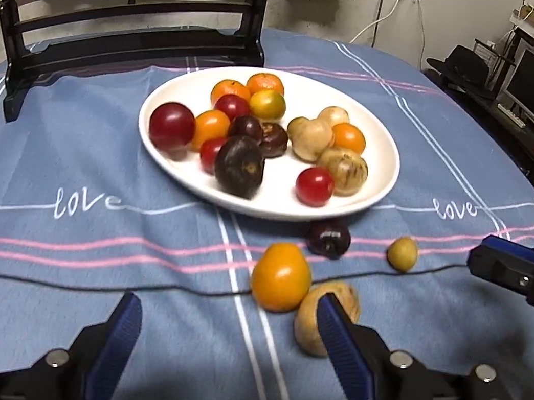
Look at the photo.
Q: Can you tell me whether the tablecloth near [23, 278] or the plate is closer to the camera?
A: tablecloth
Q: Order the plum and the potato-like fruit near [307, 325] by distance to the camera: which is closest?
A: potato-like fruit
Q: More than 2.1 inches wide: is that true of the persimmon?
A: No.
Q: Please identify which of the persimmon and the stand is nearest the camera.
A: persimmon
Q: Depth estimate for the small fruit near [402, 253], please. Measure in inches. Digits only.
A: 8.7
Q: Taking depth into account, what's the distance between the small fruit near [402, 253] and the stand near [131, 43] in inches? Digits only.
A: 16.2
